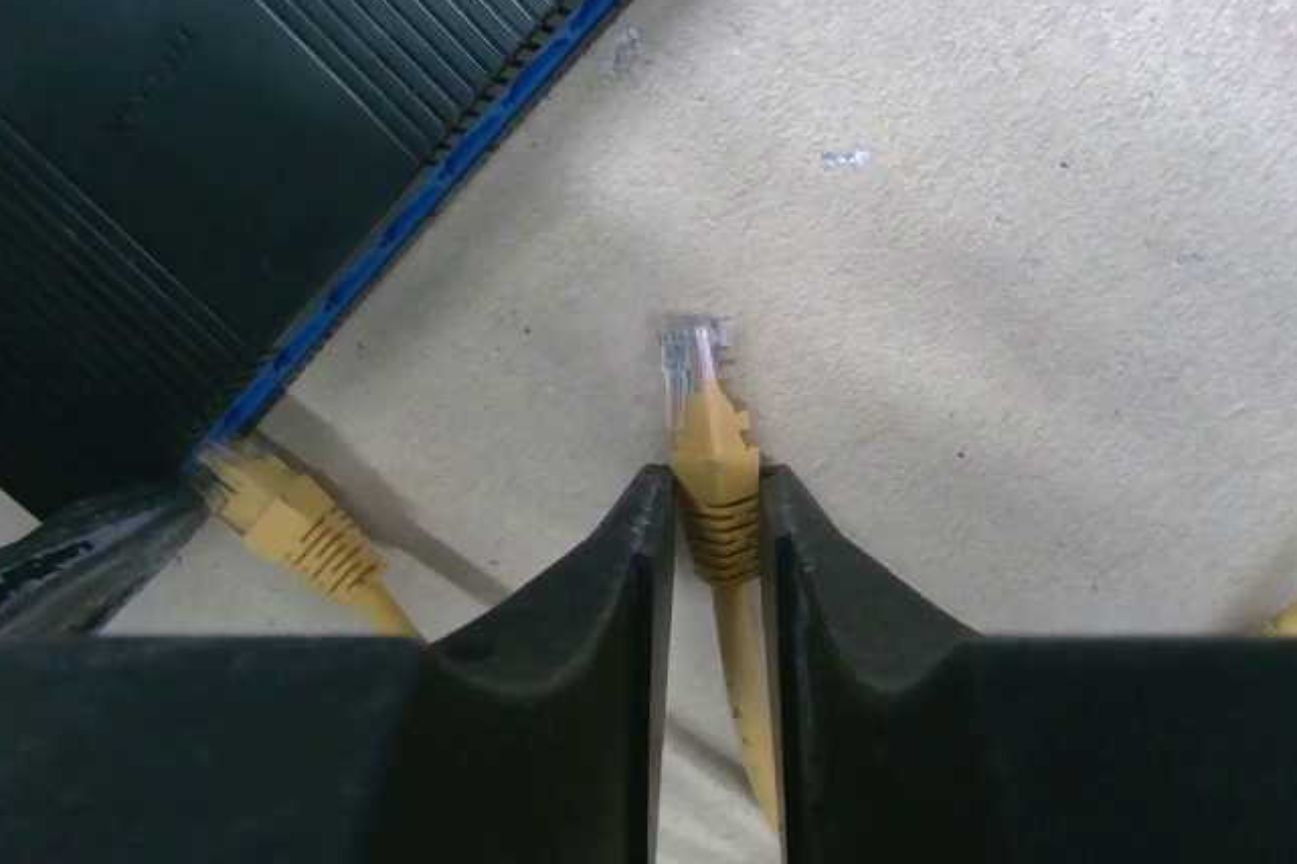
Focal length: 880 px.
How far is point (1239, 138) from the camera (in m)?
0.129
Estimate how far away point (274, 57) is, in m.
0.114
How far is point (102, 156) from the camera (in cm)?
12.1
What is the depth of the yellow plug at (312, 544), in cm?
14.1
